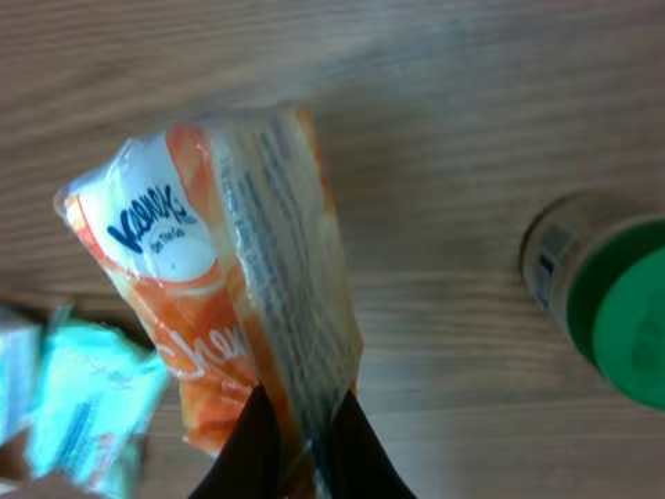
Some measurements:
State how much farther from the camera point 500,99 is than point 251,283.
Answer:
14.5 centimetres
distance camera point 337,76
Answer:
22.0 centimetres
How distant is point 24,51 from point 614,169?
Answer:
30.6 centimetres
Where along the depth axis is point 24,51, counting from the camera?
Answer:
22.9 centimetres
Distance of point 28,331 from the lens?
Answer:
25.2 centimetres
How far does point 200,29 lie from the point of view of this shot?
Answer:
21.9 centimetres
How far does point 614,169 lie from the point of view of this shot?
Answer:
22.1 centimetres
